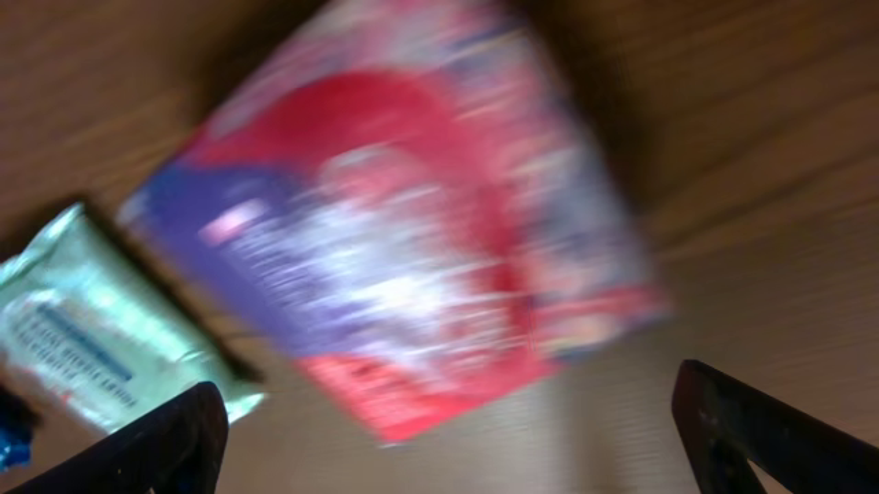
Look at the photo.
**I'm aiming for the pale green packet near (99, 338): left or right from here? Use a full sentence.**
The pale green packet is positioned to the gripper's left.

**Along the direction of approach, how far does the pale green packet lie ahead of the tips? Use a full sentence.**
Measured along the approach axis, the fingertips are short of the pale green packet by 3.7 in.

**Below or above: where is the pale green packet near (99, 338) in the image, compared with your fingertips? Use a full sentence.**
The pale green packet near (99, 338) appears above the fingertips in the image.

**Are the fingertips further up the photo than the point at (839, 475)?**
Yes.

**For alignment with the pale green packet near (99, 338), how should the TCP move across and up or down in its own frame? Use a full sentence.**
To center the pale green packet near (99, 338) on the tool axis, the gripper moves 6.1 in to the left and 2.1 in down.

